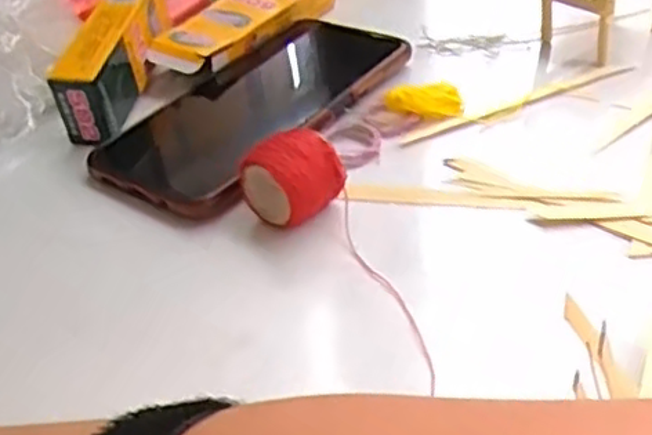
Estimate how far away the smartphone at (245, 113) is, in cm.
40.2
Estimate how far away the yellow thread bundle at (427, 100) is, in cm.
38.7
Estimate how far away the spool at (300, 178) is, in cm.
33.0
